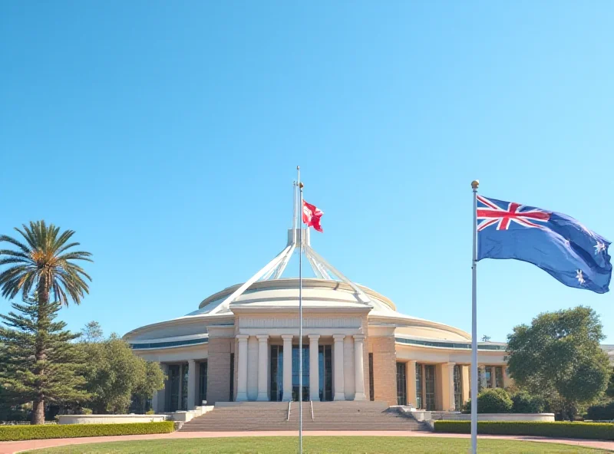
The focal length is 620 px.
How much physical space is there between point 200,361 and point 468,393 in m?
30.6

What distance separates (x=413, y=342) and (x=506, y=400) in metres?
19.5

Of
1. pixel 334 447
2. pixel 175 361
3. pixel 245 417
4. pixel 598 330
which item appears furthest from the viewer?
pixel 175 361

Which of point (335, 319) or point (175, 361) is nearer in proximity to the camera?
point (335, 319)

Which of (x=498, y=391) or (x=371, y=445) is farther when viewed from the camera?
(x=498, y=391)

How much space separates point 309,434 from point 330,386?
18067 millimetres

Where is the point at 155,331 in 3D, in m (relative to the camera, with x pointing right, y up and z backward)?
(-17.01, -11.76, -69.38)

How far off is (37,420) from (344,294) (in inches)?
1374

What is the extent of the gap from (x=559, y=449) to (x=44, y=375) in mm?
31291

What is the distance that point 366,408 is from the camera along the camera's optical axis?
48594 millimetres

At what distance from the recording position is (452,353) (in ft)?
220

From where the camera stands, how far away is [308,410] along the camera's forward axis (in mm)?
46781

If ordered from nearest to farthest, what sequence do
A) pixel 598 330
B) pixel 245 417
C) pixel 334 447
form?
pixel 334 447 → pixel 245 417 → pixel 598 330

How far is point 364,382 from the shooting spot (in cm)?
5306

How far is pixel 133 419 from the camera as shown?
4194cm

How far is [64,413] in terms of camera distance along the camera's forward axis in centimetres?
5484

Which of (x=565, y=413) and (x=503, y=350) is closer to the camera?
(x=565, y=413)

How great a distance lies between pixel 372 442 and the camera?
30.5 metres

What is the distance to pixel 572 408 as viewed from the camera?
51969 millimetres

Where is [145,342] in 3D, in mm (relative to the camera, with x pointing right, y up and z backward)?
(-17072, -12206, -65312)

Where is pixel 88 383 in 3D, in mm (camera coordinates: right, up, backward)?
(-16516, -11813, -46750)

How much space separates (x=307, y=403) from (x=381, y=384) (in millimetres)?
8612

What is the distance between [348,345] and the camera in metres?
53.7
